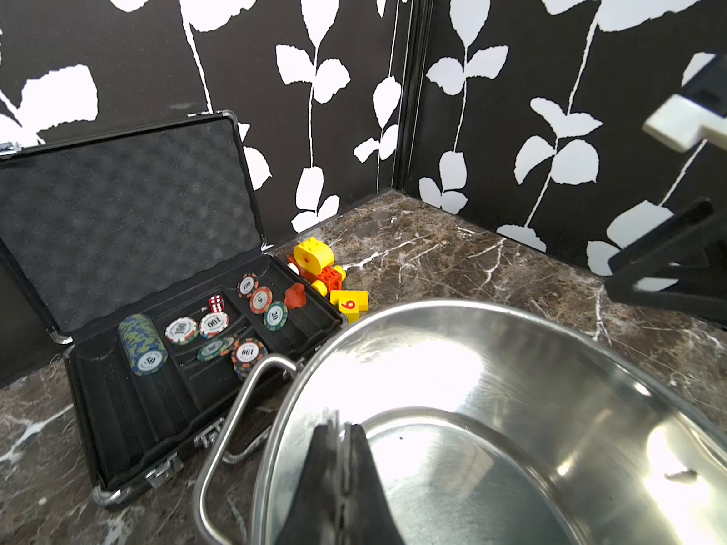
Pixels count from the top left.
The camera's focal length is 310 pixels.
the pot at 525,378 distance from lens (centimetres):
27
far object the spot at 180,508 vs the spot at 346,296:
spot at 346,296
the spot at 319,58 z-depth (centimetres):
52
